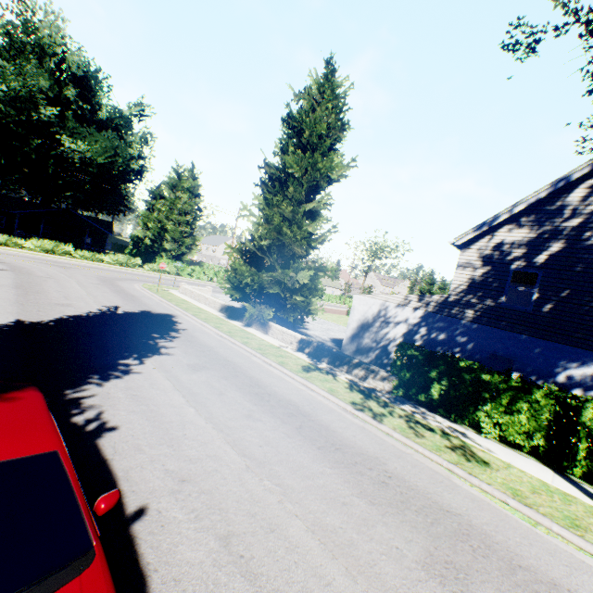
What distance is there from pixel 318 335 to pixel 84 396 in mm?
15712

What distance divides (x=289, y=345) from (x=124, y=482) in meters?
11.2

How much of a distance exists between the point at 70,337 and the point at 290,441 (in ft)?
27.0

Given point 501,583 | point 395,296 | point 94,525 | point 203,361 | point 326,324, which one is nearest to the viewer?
point 94,525

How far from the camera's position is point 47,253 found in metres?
31.3

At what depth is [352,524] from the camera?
4.75m

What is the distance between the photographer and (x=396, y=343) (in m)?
15.2

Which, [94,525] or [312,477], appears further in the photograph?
[312,477]

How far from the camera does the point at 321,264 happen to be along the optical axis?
17.5 m

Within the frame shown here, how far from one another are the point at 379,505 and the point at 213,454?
3184 millimetres

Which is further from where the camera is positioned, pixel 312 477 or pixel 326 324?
pixel 326 324

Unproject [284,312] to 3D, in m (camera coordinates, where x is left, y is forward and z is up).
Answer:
(0.69, 17.62, -0.96)

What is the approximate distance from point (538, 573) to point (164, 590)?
5576mm

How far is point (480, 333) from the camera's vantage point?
12.7 m

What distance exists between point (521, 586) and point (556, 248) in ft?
37.1

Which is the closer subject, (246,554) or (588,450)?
(246,554)

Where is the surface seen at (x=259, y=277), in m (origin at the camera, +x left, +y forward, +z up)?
(2.03, 16.45, 1.05)

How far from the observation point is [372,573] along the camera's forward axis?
4.01 metres

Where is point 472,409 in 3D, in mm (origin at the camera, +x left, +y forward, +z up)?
(-5811, 9812, -3726)

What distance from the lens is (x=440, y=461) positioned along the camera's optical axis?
7.27 m

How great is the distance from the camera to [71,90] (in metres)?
30.4

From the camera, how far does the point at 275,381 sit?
33.8ft

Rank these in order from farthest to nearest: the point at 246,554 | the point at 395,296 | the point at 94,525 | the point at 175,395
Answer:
the point at 395,296 > the point at 175,395 > the point at 246,554 > the point at 94,525
